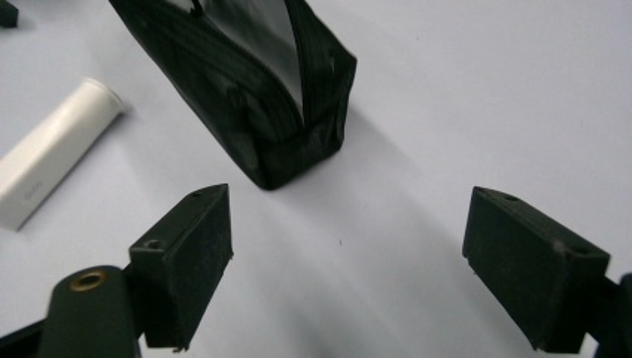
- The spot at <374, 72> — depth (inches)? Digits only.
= 9.0
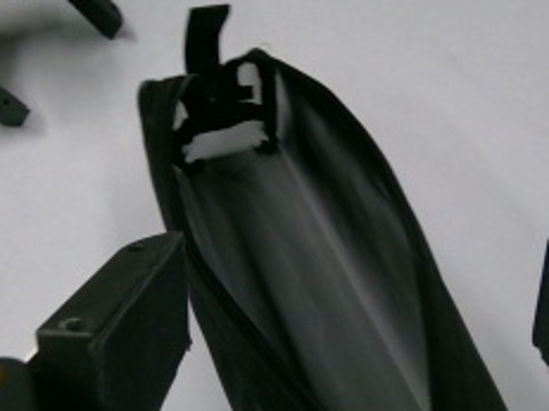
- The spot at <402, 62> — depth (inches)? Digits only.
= 13.1
